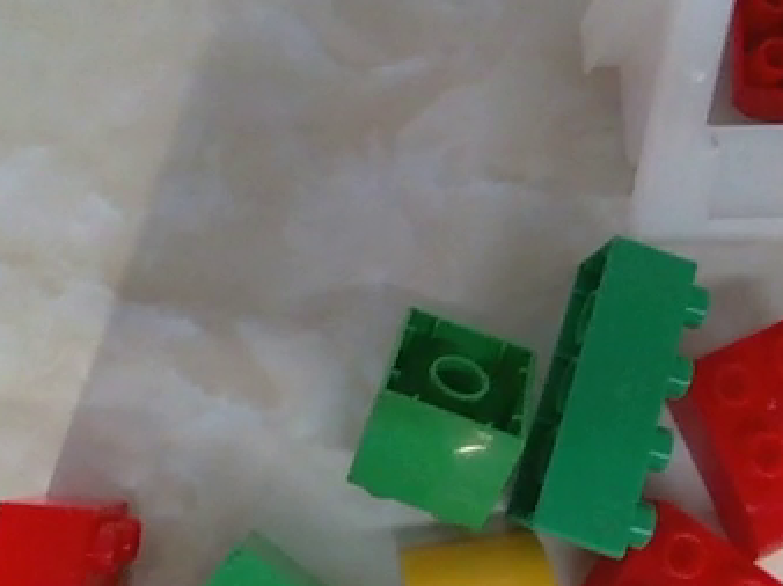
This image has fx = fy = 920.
Operator: Moving the green brick at (598, 441) toward the green lego at (438, 450): is that a move to the left or to the right in this view?
Robot: left
Operator: Given a maximum jaw aperture of 70 millimeters, is the green lego at (438, 450) too wide to be grasped between the jaws? Yes or no?
Robot: no
